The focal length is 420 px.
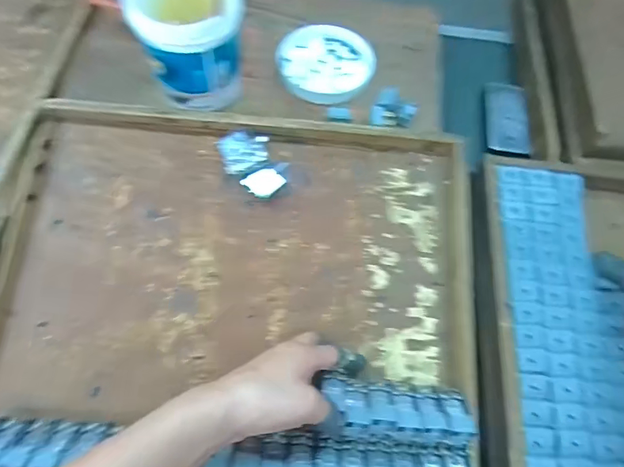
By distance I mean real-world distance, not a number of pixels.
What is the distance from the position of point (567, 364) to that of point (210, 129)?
455 mm

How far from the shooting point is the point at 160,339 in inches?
17.54

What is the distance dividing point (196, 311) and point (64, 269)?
5.87 inches

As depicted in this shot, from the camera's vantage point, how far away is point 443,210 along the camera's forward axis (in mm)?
487

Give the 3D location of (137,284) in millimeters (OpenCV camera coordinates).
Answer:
(-187, 55, 453)

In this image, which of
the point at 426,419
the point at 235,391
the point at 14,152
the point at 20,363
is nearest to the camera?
the point at 235,391

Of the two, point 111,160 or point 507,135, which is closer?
point 111,160

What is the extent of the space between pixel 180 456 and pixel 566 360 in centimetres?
36.5

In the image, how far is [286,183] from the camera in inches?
18.80

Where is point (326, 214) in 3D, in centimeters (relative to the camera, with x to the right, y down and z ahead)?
(1.6, -2.1, 48.0)

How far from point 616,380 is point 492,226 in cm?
18.8

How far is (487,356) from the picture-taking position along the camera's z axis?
1.462ft

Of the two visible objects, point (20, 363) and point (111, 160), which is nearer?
point (20, 363)

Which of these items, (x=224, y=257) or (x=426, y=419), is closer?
(x=426, y=419)

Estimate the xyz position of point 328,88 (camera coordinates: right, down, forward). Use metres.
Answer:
(0.023, -0.196, 0.571)

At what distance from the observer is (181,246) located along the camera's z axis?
0.470 metres

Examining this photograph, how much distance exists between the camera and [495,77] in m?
0.630

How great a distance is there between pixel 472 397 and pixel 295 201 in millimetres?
272

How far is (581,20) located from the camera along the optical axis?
2.010 ft

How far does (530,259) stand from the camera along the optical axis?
0.451 m

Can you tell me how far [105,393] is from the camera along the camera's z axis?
424 millimetres

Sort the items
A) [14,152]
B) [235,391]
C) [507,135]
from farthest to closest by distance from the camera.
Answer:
[507,135], [14,152], [235,391]

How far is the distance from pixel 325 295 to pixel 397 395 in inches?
4.92
